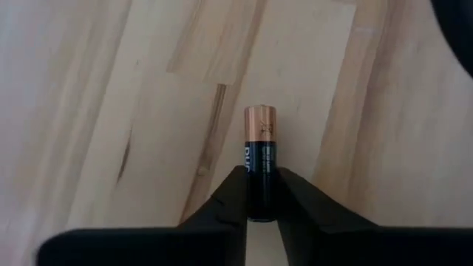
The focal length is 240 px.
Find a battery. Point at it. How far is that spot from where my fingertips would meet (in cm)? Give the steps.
Where the fingertips would meet: at (260, 176), depth: about 11.0 cm
Battery: at (260, 114), depth: about 9.7 cm
Ahead = object depth - fingertip depth = 9.7 - 11.0 = -1.3 cm
Right of the fingertips: about -0.1 cm
Down from the fingertips: about -2.7 cm
Total distance = sqrt(ahead^2 + right^2 + down^2) = sqrt((-1.3)^2 + (-0.1)^2 + (-2.7)^2) = 3.0 cm
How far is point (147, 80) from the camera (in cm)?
12.0
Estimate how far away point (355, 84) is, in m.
0.105
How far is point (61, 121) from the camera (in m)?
0.125
